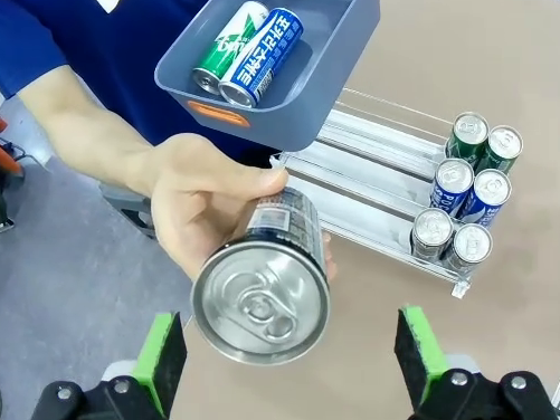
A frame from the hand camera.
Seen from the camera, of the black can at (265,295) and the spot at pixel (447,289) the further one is the spot at pixel (447,289).
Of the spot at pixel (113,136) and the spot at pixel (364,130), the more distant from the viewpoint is the spot at pixel (364,130).
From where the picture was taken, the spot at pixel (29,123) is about 223.9 cm away.
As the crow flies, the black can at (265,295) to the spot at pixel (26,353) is 205.0 cm.
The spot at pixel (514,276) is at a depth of 55.9 cm.
